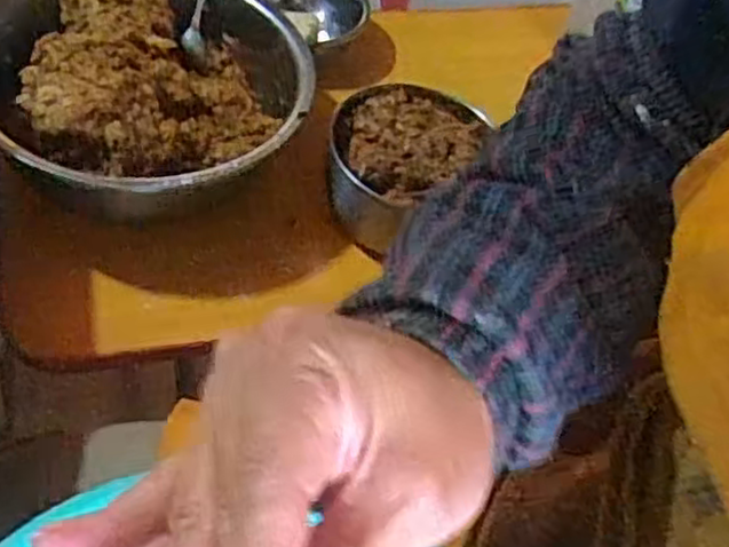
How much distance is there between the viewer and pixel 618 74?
369 mm

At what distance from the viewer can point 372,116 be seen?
674 millimetres

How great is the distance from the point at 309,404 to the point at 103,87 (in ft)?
1.413

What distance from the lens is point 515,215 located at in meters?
0.314

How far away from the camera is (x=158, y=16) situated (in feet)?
2.199

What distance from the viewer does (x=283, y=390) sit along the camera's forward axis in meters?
0.208

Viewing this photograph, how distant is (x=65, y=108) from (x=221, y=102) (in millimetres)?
142

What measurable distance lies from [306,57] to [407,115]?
0.328 feet

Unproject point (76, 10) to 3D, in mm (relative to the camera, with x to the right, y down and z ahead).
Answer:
(-253, -231, 651)

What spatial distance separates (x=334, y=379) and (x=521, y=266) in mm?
108

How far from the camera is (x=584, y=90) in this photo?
37.4cm

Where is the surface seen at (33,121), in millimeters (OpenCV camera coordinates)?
(-242, -110, 546)

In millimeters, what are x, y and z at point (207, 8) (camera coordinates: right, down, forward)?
(-145, -248, 712)

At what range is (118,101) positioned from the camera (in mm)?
569

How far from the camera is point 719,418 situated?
25.7 centimetres

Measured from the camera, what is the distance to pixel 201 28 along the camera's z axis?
2.353ft
